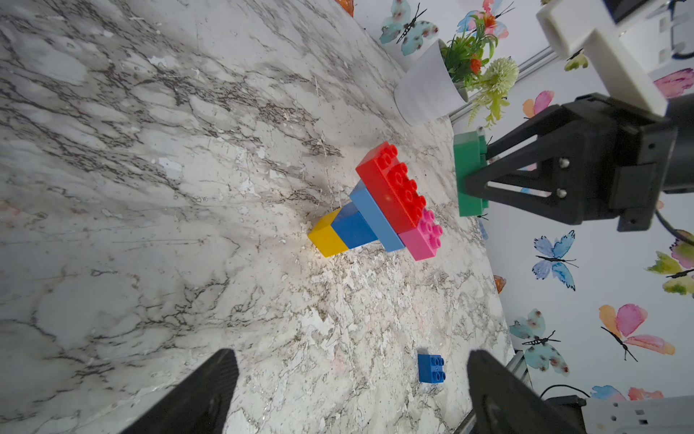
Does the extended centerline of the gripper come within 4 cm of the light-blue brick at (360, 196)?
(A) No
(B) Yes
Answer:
B
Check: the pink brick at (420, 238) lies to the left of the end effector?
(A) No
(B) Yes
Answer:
A
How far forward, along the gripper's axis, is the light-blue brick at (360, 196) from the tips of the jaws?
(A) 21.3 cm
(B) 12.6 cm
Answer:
B
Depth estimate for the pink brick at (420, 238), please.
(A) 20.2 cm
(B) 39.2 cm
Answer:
A
